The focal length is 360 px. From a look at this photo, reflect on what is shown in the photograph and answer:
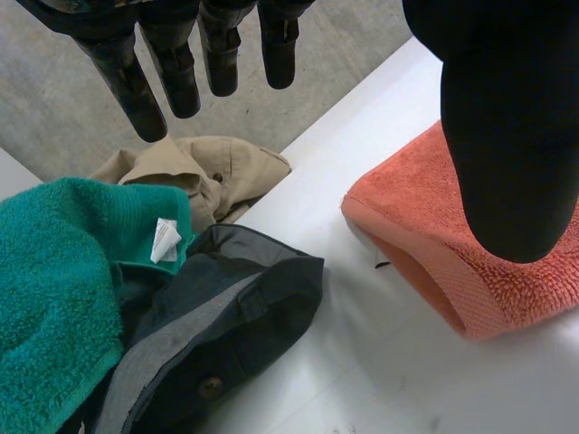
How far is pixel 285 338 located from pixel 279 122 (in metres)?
0.518

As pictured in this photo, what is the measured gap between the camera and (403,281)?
8.47 inches

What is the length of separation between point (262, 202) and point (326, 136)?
151 mm

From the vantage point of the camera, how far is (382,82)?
0.570 m

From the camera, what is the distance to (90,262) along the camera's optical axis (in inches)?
9.18

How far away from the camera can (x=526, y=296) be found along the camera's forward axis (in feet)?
0.452

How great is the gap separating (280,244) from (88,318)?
0.569 ft

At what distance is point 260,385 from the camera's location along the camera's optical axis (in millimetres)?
233

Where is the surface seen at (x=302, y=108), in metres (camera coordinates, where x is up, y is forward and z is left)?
(0.213, 0.680, -0.023)

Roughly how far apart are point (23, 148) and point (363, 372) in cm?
69.1

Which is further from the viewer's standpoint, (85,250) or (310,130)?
(310,130)

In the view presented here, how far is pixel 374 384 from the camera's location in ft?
0.580

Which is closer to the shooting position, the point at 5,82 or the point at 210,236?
the point at 210,236

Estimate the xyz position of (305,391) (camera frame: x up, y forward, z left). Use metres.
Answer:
(-0.099, 0.203, -0.009)

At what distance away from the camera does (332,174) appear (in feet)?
1.360

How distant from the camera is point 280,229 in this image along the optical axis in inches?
15.74

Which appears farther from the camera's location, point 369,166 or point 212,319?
point 369,166

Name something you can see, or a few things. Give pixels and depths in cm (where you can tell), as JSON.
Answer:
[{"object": "dark grey buttoned garment", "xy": [218, 308], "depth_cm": 18.5}, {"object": "orange terry towel", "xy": [407, 227]}]
